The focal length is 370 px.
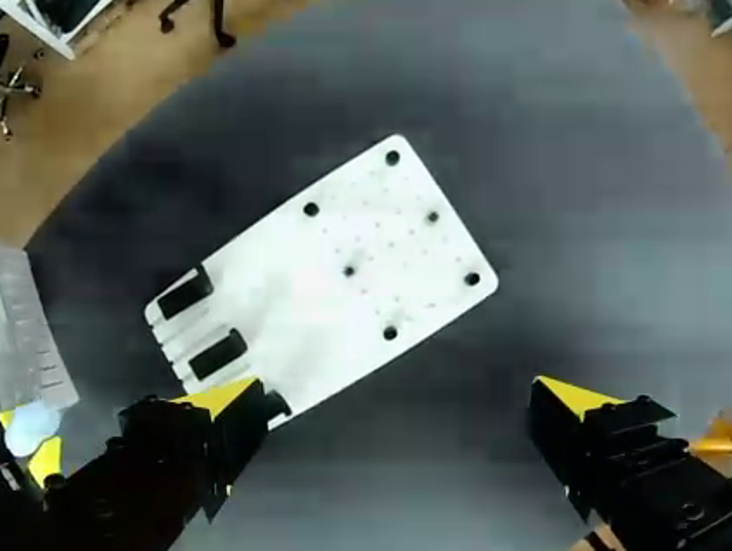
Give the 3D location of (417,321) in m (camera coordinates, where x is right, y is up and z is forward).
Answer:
(0.042, -0.038, 0.299)

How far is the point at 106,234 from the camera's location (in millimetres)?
330

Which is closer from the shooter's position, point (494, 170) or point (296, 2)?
point (494, 170)

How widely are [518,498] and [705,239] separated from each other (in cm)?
35.5

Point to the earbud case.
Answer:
(28, 423)

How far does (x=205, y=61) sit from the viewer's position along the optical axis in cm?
112.3

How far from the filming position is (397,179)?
30.1 cm

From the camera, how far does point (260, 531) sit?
1.026 feet

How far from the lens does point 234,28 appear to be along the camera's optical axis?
110.5 cm

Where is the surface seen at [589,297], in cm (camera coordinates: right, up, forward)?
(20.4, -2.2, 29.4)

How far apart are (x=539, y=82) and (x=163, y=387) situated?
486mm

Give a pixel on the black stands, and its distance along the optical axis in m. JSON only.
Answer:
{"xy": [186, 290], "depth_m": 0.292}

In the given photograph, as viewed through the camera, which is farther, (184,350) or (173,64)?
(173,64)

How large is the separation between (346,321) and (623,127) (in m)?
0.343

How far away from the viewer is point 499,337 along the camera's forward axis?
29.9cm

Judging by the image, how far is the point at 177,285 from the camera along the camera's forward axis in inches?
12.42

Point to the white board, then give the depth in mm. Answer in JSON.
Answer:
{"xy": [345, 279], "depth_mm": 303}

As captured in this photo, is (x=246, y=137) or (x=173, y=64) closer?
(x=246, y=137)

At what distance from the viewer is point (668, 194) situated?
288mm

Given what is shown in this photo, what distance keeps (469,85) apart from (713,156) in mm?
336
